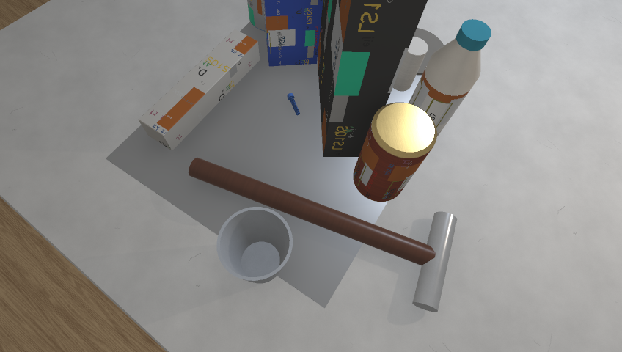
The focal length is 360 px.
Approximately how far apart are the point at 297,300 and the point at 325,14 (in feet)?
1.10

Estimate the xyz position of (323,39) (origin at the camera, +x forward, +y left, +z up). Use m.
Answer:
(0.463, -0.016, 0.176)

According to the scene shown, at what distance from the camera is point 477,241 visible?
1.428 ft

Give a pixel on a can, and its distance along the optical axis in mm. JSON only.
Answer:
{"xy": [393, 150], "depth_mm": 343}

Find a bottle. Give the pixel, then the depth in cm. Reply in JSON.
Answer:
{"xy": [452, 73], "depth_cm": 38.3}

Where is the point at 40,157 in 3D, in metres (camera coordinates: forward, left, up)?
(0.451, 0.340, 0.024)

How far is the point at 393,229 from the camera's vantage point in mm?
436

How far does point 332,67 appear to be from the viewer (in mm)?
367

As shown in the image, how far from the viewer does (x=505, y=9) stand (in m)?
0.62

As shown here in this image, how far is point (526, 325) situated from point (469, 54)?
0.30 m

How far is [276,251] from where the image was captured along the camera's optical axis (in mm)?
412

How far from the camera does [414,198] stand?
45.6 centimetres

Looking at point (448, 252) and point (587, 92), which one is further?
point (587, 92)

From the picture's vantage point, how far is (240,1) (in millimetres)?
593

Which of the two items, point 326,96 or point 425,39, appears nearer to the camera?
point 326,96

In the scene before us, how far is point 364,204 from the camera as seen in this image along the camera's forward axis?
1.467 ft

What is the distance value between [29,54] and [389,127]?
20.84 inches

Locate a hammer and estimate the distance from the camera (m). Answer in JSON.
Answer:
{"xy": [349, 227], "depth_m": 0.408}

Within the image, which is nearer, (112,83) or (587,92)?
(112,83)

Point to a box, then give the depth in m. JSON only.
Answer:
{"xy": [200, 89], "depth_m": 0.463}

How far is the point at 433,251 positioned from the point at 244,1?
487 millimetres
